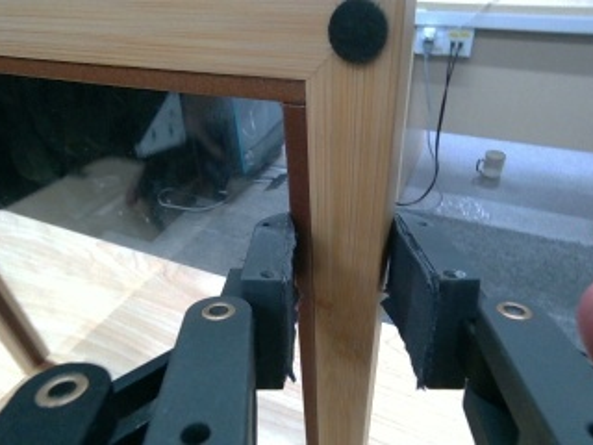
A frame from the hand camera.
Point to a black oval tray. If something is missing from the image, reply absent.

absent

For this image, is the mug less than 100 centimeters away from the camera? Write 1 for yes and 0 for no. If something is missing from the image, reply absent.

0

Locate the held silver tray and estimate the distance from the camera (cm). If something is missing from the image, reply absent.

absent

